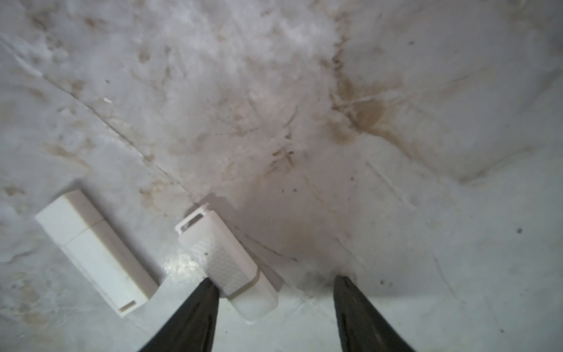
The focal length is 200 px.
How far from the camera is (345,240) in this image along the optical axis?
0.092 meters

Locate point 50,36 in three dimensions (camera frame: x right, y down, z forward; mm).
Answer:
(-87, -49, 75)

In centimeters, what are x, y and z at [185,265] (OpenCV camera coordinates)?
(-4.4, 4.1, 9.5)

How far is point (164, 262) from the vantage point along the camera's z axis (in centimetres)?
9.5

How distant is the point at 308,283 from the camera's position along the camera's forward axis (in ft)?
0.317

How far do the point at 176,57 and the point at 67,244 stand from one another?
0.288 ft

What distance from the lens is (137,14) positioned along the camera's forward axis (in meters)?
0.073

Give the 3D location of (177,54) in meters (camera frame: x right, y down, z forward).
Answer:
(-0.039, -0.043, 0.076)

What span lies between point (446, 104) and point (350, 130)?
0.039m

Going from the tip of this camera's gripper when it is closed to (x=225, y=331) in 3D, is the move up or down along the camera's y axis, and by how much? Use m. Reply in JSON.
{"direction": "down", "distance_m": 0.026}

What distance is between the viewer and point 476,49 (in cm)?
7.5

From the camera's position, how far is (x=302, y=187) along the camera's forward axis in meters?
0.087

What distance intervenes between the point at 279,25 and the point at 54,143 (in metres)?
0.104

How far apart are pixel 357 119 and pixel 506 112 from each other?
0.060m

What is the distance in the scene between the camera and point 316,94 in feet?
0.258

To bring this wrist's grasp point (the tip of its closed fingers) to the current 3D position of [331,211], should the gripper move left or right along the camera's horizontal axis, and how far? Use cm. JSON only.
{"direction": "right", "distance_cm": 2.4}

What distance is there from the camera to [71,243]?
0.085 m

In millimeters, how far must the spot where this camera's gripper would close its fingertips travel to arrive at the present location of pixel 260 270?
11

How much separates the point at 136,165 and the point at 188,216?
0.097ft

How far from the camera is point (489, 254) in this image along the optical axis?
0.092 metres

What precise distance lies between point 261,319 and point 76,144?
11.4 centimetres

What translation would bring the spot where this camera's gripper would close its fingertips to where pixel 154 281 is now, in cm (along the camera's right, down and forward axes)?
(-6.1, -0.2, 0.2)
